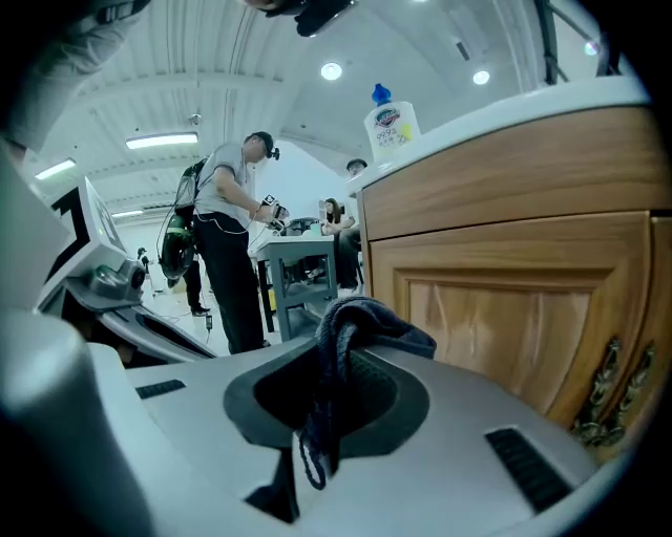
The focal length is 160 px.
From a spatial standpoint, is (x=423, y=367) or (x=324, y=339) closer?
(x=423, y=367)

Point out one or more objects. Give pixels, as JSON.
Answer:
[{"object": "ornate handle", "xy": [604, 393]}]

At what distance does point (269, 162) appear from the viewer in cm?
297.7

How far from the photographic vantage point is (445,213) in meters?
0.12

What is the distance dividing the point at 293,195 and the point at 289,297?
3212mm

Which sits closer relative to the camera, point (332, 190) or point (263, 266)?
point (263, 266)

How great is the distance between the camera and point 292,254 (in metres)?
0.84

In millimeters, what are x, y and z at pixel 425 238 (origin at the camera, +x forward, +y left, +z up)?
(141, -89, 25)

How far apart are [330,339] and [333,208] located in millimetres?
2316

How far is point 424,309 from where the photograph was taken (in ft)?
0.51

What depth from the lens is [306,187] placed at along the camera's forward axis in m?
3.66

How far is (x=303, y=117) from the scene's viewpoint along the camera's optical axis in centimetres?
349.6

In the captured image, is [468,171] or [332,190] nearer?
[468,171]

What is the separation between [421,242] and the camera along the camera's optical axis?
0.478 feet

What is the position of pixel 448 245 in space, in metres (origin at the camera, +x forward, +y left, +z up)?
(0.123, -0.102, 0.016)

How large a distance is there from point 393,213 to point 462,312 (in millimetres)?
124

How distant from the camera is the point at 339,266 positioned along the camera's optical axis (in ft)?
3.88

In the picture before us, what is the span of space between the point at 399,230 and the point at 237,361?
0.18 meters
